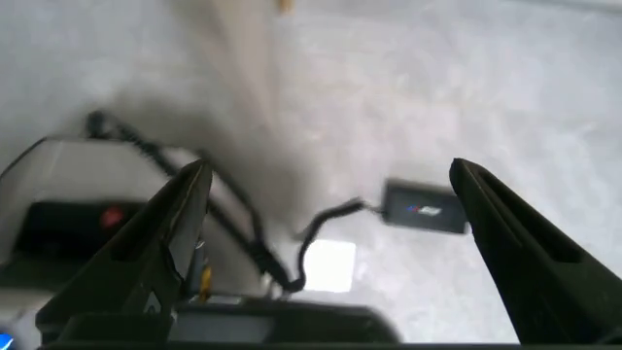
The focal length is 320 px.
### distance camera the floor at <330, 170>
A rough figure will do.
~0.77 m.

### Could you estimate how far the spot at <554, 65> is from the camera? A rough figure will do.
~0.80 m.

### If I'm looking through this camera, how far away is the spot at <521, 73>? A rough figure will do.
~0.80 m.

